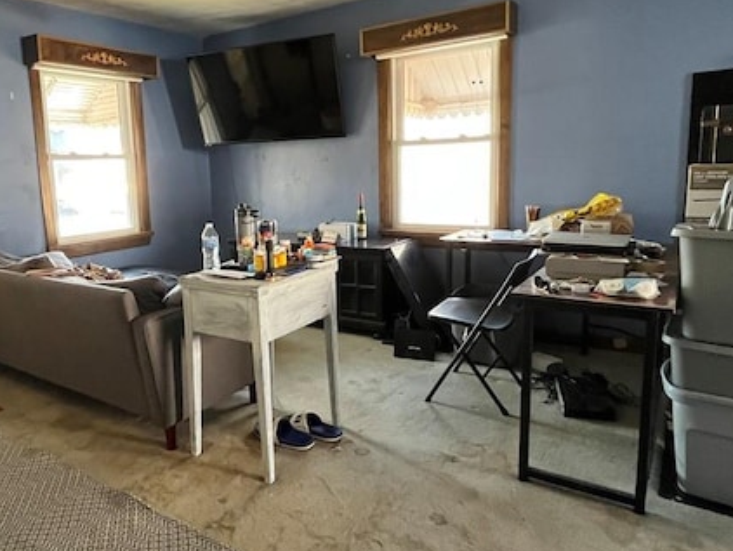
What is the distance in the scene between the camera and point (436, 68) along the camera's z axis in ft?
13.2

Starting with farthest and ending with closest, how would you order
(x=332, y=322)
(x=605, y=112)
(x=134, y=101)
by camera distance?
1. (x=134, y=101)
2. (x=605, y=112)
3. (x=332, y=322)

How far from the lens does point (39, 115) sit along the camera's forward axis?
360 centimetres

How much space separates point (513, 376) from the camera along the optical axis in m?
3.11

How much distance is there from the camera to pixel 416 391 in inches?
120

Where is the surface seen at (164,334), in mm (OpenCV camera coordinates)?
(-898, 258, 2239)

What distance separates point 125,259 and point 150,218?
46 centimetres

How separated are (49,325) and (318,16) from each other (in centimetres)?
326

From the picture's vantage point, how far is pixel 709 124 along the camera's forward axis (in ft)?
10.4

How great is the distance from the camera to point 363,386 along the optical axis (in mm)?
3104

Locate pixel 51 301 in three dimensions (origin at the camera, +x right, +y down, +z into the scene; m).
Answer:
(-1.55, 0.13, 2.42)

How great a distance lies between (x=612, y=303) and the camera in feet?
6.35

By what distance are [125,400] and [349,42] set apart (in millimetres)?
3230

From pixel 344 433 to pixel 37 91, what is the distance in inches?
131

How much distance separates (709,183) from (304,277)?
2.40m

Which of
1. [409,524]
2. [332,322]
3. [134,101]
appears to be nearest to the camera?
[409,524]

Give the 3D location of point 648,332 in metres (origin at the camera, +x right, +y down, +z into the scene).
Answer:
(0.93, 0.18, 1.93)

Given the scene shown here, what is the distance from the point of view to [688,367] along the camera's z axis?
6.63ft

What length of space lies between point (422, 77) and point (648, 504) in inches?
124

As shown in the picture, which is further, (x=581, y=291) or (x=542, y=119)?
(x=542, y=119)

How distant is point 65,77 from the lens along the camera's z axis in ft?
12.5

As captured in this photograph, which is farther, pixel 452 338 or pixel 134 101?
pixel 134 101

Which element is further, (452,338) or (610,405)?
(452,338)
